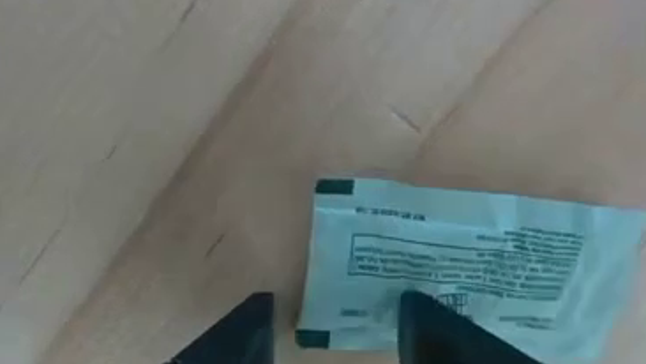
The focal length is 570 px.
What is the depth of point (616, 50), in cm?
10.3
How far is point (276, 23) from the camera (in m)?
0.099
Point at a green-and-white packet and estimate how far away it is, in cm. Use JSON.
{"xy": [526, 260], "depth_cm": 10.7}
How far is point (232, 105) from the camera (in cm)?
10.2
